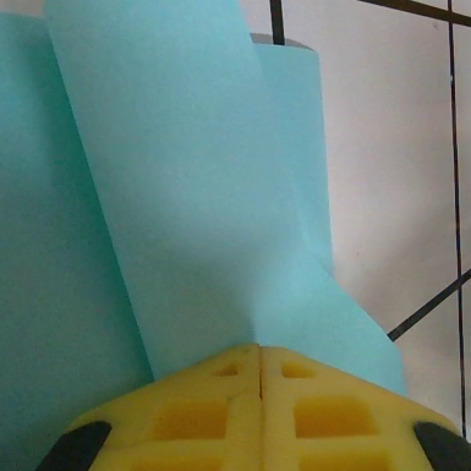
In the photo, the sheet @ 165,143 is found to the left of the gripper.
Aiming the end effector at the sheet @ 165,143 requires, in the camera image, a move up.
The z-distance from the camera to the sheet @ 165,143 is 2.9in.
